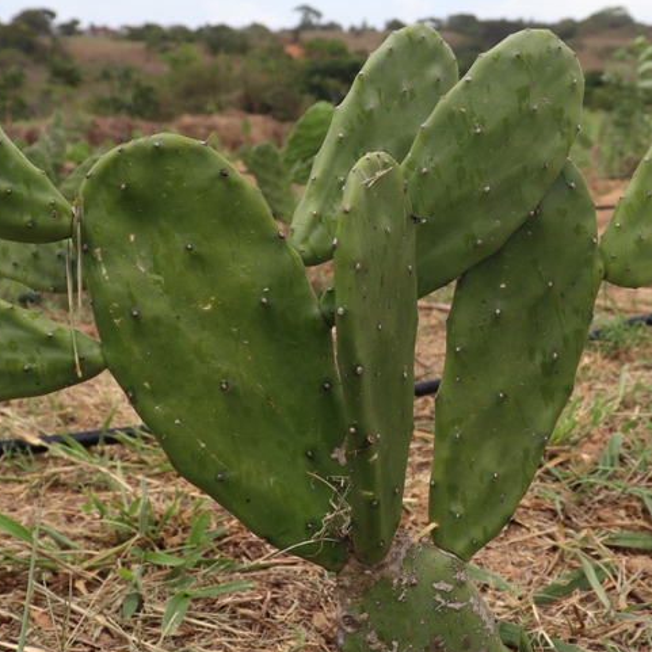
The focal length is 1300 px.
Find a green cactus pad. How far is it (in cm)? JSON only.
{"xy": [218, 339], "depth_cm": 75.5}
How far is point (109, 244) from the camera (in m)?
0.744
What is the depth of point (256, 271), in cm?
74.7
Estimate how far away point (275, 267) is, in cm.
74.9
